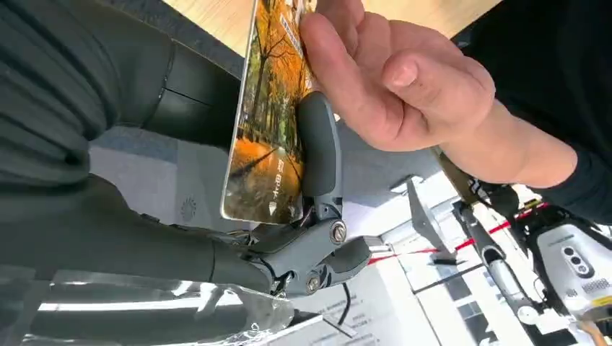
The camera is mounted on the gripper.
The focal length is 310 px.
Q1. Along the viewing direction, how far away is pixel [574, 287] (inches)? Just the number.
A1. 51.7

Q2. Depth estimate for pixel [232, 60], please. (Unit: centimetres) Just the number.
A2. 130.6

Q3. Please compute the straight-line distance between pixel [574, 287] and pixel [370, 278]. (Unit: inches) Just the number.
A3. 146.2

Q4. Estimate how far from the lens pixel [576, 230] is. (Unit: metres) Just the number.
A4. 1.343

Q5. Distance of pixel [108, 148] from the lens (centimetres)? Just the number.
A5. 144.2

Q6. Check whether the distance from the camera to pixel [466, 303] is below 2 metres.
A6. no

